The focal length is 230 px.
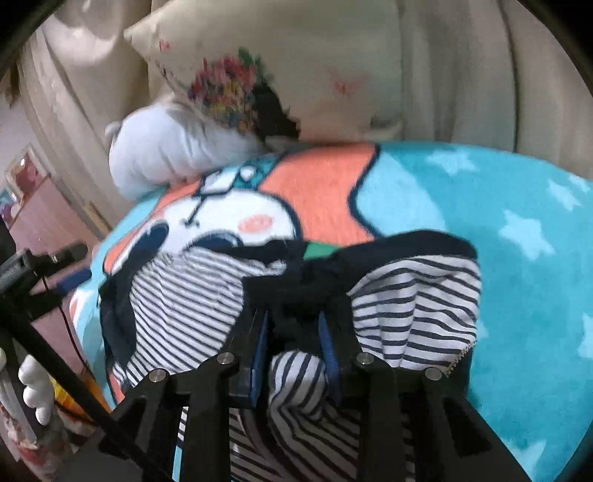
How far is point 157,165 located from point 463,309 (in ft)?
1.522

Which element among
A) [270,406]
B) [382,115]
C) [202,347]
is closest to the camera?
[270,406]

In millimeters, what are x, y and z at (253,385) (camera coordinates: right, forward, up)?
(-13, 67, -44)

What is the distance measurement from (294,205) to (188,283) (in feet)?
0.398

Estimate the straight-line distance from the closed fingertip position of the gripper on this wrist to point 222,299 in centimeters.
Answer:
5.1

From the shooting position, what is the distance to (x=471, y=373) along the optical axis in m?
0.080

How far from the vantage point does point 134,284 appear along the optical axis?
177 millimetres

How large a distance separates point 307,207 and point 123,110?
0.599 m

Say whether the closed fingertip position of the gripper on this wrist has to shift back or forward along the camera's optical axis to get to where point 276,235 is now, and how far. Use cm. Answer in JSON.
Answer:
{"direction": "forward", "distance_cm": 6.9}

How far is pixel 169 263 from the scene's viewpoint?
0.178m

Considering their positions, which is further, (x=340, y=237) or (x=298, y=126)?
(x=298, y=126)

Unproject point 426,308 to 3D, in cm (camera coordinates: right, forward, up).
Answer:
(6.8, 9.9, -2.7)

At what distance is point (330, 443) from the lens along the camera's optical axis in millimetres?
76

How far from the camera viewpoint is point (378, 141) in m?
0.245

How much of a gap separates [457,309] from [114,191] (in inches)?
33.13

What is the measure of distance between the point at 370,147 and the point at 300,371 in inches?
9.77

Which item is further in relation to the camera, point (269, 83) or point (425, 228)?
point (269, 83)

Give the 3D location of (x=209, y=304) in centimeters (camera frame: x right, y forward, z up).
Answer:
(-5.8, 14.7, -3.4)

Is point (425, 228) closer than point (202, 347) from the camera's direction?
No

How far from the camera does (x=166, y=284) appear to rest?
0.165 meters

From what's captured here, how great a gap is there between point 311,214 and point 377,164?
0.304ft

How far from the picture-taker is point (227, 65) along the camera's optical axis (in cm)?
17.2

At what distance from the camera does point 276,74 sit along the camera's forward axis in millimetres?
178

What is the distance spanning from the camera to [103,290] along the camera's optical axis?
0.620ft

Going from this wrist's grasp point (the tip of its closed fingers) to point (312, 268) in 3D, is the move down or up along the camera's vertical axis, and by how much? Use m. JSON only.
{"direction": "up", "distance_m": 0.029}

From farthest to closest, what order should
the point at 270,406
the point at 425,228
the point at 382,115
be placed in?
the point at 382,115, the point at 425,228, the point at 270,406

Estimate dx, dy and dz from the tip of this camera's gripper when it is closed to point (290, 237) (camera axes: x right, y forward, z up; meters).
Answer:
(-0.003, 0.062, 0.051)
